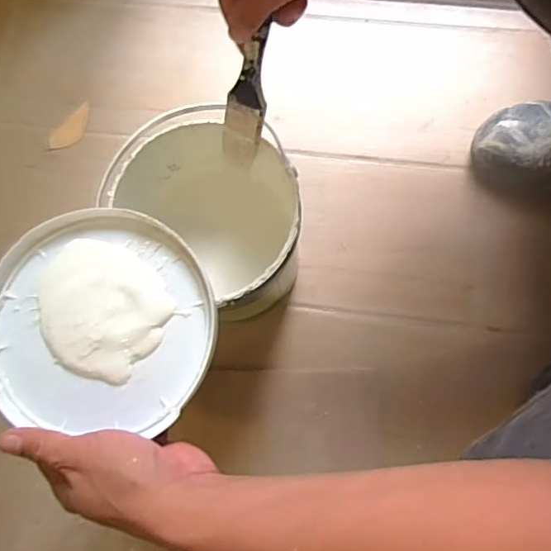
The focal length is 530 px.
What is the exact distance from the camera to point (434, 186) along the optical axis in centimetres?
67.5

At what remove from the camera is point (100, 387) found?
1.263ft

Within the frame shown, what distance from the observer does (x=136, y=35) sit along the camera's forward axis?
0.73 m

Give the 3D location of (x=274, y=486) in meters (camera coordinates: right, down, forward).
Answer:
(-0.001, 0.125, 0.317)

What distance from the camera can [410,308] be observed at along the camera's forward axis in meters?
0.65

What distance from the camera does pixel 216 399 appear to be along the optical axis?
2.049 ft

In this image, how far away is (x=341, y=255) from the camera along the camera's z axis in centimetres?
67.1

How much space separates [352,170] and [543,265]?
260 mm

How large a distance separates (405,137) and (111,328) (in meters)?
0.47

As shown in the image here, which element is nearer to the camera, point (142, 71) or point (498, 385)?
point (498, 385)

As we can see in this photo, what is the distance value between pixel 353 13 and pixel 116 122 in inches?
13.93

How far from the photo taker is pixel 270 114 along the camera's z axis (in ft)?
2.30

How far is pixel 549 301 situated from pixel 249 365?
37.6 centimetres

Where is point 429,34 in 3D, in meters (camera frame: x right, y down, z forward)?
(0.210, -0.328, 0.721)

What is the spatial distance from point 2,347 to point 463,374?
0.50m

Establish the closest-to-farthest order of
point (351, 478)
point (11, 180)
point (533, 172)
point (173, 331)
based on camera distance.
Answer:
point (351, 478), point (173, 331), point (533, 172), point (11, 180)

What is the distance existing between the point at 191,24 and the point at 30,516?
2.165ft

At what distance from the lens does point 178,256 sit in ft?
1.32

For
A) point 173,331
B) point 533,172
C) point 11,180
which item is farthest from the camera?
point 11,180

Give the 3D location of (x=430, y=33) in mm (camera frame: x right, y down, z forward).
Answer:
(211, -329, 720)

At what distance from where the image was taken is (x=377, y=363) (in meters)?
0.64

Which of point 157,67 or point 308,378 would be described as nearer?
point 308,378

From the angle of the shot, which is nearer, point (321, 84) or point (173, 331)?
point (173, 331)
